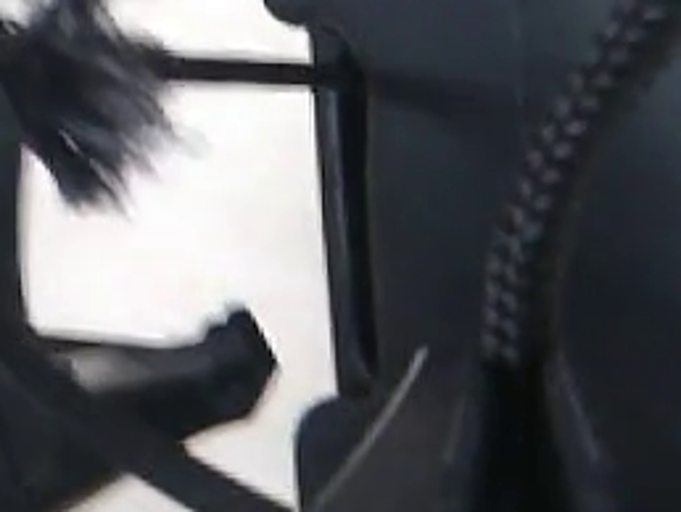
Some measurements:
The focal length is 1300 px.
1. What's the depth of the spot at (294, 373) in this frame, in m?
I'd estimate 0.444 m.
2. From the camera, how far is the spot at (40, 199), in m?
The depth is 0.584 m.
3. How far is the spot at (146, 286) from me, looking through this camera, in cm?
Somewhere near 51.7 cm.
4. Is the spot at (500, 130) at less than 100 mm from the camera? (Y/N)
N
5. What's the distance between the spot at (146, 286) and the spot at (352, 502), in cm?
About 43.2 cm.
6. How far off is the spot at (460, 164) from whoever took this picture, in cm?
I'd say 28.0 cm.
